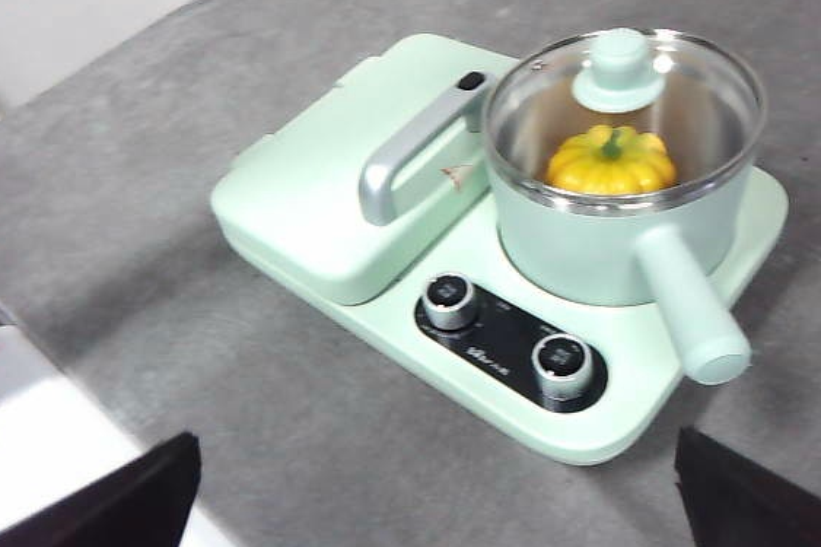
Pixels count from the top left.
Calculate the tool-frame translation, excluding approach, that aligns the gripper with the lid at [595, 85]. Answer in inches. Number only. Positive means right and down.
(3.4, -1.9)
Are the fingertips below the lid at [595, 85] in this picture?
yes
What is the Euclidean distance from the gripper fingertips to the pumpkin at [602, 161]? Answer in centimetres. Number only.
32.8
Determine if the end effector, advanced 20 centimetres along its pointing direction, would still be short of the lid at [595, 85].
yes
